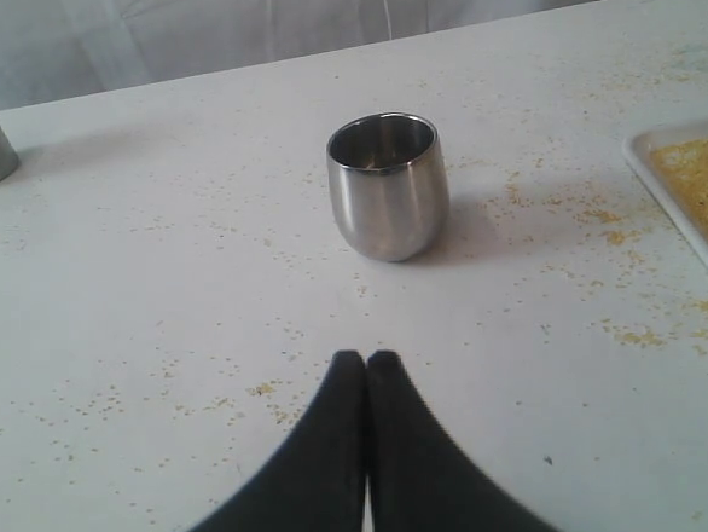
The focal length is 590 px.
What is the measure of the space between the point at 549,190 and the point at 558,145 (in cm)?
5.9

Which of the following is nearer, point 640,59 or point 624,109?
point 624,109

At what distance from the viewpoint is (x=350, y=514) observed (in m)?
0.068

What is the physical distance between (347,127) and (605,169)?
187 mm

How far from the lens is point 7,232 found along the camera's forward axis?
47.8 cm

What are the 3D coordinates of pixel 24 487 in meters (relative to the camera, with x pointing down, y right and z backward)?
(0.104, -0.155, -0.289)

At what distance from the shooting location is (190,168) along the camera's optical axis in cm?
51.2

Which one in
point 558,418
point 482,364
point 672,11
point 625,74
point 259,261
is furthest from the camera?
point 672,11

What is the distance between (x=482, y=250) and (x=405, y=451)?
301 mm

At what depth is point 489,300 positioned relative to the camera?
337 mm

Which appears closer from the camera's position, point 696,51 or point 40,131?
point 696,51

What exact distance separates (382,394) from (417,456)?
0.018m

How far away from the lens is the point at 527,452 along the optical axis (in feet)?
0.865

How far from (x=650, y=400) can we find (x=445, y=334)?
0.101 metres

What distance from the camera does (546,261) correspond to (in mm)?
355

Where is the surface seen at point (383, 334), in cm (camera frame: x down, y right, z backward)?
(3.8, 1.6, -33.0)

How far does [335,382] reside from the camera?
0.334 feet

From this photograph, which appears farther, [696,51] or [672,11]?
[672,11]

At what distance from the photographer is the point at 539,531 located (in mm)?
64

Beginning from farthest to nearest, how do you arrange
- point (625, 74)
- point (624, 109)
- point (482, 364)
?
point (625, 74) > point (624, 109) > point (482, 364)

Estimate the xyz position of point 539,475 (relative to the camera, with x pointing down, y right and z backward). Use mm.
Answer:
(87, 77, -255)

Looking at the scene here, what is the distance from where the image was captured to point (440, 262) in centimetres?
36.9

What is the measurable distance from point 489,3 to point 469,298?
51.1 centimetres
